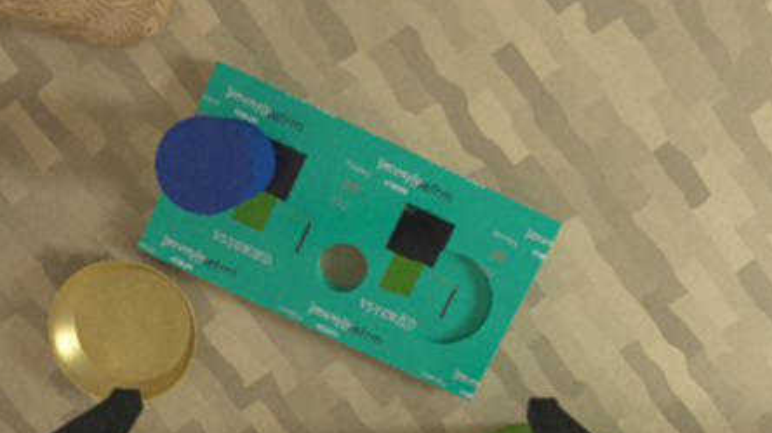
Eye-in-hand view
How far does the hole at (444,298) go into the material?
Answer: 4 millimetres
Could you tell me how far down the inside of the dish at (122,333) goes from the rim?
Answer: 9 millimetres
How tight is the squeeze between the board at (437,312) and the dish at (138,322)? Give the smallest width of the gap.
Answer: 5 millimetres
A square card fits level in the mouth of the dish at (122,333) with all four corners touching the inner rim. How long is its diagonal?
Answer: 75 millimetres
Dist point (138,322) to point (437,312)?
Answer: 159 millimetres
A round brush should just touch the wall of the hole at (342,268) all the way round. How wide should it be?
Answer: 26 millimetres
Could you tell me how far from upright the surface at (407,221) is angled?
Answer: 90 deg
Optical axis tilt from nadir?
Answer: 11 deg
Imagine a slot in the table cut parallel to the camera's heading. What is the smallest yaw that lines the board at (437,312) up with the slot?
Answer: 63 deg
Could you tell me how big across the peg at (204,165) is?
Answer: 42 millimetres
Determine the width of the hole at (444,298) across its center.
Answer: 49 millimetres
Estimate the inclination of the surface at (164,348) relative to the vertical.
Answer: 90 deg
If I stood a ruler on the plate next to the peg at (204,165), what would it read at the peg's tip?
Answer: 38 millimetres
